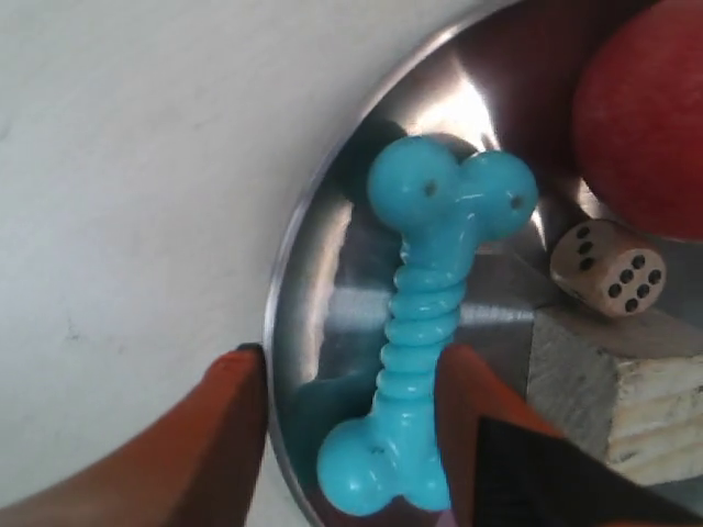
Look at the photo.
depth check: the spot at column 494, row 276 vs the spot at column 69, row 197, which is farther spot at column 494, row 276
If I'm looking through this camera, how far away is the spot at column 328, row 366 in centimetres? Number only. 19.1
How far away does the spot at column 560, row 20 sit from the point where this was shot in centimetres? Number only. 17.5
How far is the spot at column 438, row 266 from me, looking through this camera in centimetres? Number only. 16.6
What is the distance between the camera and the spot at column 185, row 228 in centimetres? Number only. 17.3
Range to the spot at column 520, row 219 in centimetres? Number only. 16.8
Give an estimate of the distance between the spot at column 69, row 197 and the spot at column 520, row 219. (Unit: centimetres) Number only. 13.7
